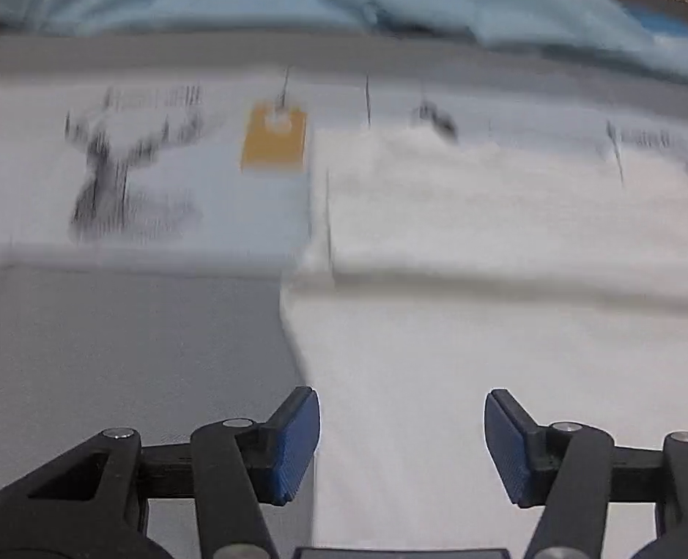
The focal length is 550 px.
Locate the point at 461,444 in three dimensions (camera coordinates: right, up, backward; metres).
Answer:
(0.072, -0.103, -0.324)

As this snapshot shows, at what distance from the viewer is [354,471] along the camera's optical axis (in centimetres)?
31.0

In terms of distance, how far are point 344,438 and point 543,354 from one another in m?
0.158

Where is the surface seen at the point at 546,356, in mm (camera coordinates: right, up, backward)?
(146, -57, -373)

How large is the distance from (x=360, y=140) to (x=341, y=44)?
302 mm

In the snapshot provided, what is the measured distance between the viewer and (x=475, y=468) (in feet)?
1.026

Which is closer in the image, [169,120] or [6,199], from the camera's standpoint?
[6,199]

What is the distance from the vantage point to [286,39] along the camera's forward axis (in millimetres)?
713

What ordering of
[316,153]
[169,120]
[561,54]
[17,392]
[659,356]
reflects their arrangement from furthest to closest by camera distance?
[561,54], [169,120], [316,153], [659,356], [17,392]

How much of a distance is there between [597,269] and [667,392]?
12.9 centimetres

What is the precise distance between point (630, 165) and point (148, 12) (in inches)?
28.44

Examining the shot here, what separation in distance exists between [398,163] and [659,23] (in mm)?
936

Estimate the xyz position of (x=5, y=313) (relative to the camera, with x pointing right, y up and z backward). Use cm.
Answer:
(-26.8, -2.8, -36.9)

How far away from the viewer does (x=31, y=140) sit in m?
0.522

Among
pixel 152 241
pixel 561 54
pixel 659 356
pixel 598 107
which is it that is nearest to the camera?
pixel 659 356

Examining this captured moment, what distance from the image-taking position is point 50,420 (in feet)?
1.037

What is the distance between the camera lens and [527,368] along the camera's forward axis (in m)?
0.364

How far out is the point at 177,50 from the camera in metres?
0.677

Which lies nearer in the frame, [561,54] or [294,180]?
[294,180]

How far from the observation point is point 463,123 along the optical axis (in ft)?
1.947

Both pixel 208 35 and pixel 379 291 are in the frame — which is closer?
pixel 379 291

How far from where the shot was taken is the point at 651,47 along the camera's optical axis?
81.6 cm

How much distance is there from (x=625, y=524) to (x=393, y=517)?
0.476 ft
